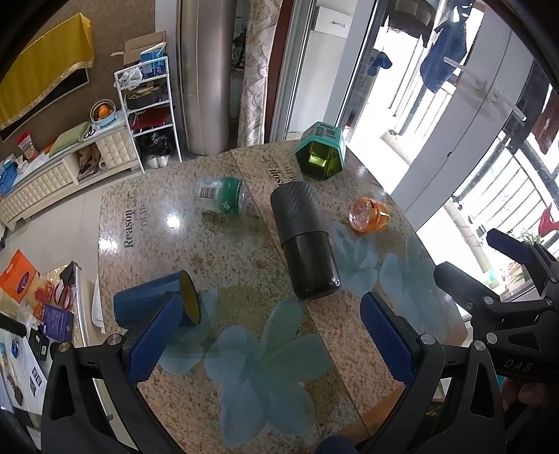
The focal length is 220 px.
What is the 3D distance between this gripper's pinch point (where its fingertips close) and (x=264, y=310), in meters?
0.190

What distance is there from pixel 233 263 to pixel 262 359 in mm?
156

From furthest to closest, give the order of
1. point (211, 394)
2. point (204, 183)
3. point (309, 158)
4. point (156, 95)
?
point (156, 95) → point (309, 158) → point (204, 183) → point (211, 394)

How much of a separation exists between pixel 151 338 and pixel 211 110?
1.471 meters

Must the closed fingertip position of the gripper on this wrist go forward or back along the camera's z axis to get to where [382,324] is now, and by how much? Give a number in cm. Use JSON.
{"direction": "back", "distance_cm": 4.6}

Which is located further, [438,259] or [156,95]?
[438,259]

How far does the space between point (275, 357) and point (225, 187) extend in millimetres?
269

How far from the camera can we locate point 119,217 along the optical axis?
346 mm

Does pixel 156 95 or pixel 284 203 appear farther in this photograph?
pixel 156 95

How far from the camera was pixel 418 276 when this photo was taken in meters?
0.366

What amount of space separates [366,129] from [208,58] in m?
1.595

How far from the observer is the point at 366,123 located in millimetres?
1656

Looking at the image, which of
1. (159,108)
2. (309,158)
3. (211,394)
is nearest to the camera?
(211,394)

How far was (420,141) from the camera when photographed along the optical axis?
6.160ft

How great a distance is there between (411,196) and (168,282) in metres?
0.788

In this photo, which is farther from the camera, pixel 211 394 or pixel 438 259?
pixel 438 259

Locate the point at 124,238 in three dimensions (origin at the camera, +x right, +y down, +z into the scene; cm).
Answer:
(-27.9, 1.2, 32.5)

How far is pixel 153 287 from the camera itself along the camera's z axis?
0.230 meters

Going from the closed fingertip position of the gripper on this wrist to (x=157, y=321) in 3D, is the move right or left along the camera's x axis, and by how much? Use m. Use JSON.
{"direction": "left", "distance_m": 0.054}

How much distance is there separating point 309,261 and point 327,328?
0.369 feet

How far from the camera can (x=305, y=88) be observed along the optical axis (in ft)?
4.206

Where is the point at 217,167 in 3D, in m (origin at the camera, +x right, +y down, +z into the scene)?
(-0.127, -0.143, 0.443)

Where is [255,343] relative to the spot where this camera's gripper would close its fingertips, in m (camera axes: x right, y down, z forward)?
(-0.028, 0.122, 0.144)

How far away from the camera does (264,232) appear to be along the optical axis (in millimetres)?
373

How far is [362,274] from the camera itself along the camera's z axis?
13.94 inches

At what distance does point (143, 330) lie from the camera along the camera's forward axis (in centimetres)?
7.1

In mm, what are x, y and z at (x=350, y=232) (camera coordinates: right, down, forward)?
(146, 1, 398)
